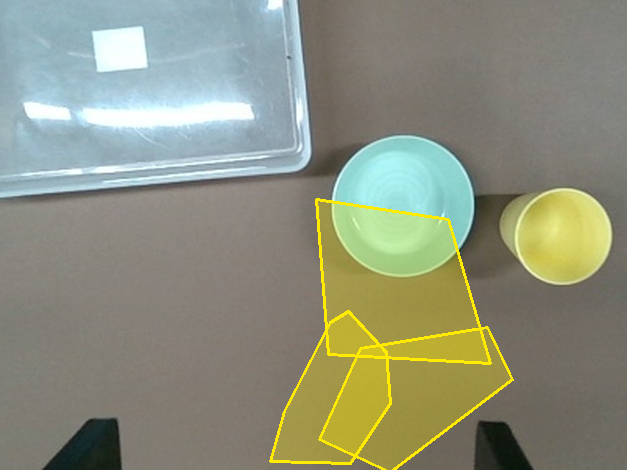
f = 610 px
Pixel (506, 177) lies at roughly 0.544 m from the camera.
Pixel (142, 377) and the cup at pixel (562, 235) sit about 0.406 m from each other.
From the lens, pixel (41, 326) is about 0.574 m away.
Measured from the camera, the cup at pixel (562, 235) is 0.520 m away.
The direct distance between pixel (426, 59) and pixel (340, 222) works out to 0.164 m.
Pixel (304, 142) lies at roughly 0.451 m from the camera.
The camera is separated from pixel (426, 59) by 0.531 m.
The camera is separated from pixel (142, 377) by 0.578 m.
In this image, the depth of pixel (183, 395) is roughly 0.580 m.
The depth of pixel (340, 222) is 0.527 m.
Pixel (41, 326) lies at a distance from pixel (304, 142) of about 0.317 m.
